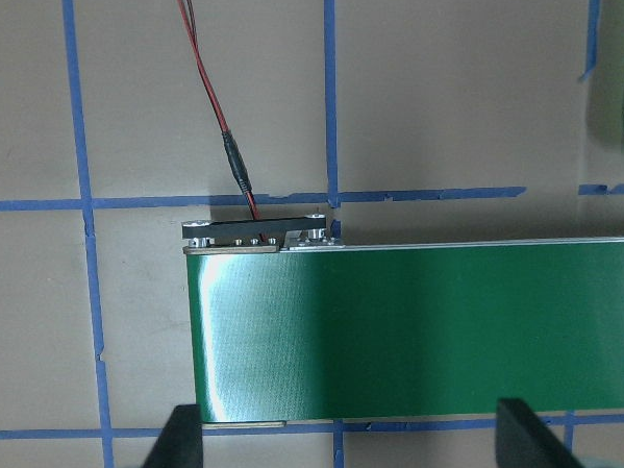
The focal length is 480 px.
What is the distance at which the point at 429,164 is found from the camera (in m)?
0.466

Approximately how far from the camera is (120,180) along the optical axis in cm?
46.5

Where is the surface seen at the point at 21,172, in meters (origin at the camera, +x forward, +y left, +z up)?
(0.463, 0.280, 0.059)

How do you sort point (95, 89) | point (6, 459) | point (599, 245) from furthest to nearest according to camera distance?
point (6, 459) > point (95, 89) > point (599, 245)

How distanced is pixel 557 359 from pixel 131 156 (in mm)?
428

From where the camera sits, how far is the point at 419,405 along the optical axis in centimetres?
42.3

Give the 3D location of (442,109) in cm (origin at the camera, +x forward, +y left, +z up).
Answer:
(46.0, -12.3, 11.7)

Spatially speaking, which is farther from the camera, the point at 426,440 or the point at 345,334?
the point at 426,440

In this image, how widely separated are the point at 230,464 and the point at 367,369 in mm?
202

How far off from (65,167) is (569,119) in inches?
19.04

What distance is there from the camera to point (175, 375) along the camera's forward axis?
492mm

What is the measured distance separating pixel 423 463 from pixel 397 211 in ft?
0.878

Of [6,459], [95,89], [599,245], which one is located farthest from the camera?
[6,459]

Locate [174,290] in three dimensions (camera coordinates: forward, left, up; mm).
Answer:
(480, 137, -56)

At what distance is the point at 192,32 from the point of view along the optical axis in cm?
44.7

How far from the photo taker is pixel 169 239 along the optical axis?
18.63 inches

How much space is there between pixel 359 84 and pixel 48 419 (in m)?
0.463

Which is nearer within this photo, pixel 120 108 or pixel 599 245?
pixel 599 245

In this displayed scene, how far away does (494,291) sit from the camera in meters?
0.410

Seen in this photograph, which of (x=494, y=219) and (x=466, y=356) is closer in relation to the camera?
(x=466, y=356)

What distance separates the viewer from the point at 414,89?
45.7cm

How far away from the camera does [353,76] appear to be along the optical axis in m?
0.455

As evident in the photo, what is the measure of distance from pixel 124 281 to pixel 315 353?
0.207 m
